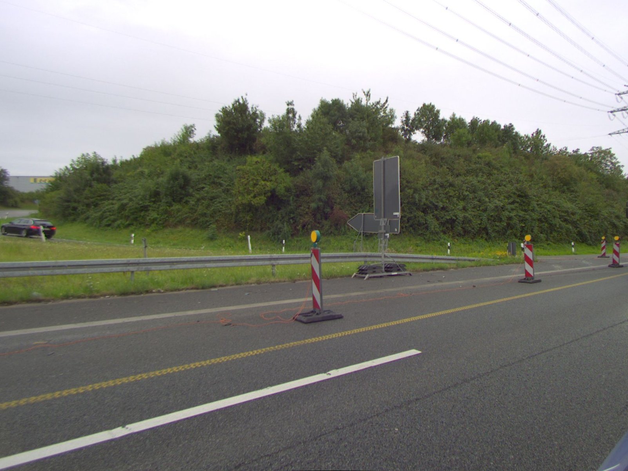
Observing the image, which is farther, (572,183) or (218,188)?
(572,183)

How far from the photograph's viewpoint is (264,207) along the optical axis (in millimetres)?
33793

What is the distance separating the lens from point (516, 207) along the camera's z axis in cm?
3782

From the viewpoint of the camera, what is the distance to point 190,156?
143 feet

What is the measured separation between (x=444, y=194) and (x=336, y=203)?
10112mm

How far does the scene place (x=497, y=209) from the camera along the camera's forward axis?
117 feet

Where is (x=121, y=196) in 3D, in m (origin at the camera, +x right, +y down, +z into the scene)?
(-18.46, -3.58, 38.49)

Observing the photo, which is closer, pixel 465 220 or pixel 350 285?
pixel 350 285

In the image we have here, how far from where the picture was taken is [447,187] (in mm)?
36080

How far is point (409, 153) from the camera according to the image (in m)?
41.1

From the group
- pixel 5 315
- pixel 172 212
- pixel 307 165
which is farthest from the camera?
pixel 307 165

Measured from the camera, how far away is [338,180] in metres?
36.7

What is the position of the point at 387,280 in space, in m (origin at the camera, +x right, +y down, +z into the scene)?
(2.23, 1.32, 11.75)

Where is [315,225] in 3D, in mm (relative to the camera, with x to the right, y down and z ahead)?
(139, -772, 33180)

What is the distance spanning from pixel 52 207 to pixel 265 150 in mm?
25651

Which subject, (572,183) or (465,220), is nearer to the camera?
(465,220)

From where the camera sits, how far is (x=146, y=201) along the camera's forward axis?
3631cm

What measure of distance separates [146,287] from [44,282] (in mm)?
2165

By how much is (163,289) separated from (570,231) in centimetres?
4179

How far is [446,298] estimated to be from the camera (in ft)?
28.8

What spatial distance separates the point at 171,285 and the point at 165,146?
41514 mm

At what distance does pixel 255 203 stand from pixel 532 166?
37.1 metres

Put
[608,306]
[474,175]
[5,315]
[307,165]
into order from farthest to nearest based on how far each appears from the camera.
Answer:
[474,175]
[307,165]
[608,306]
[5,315]
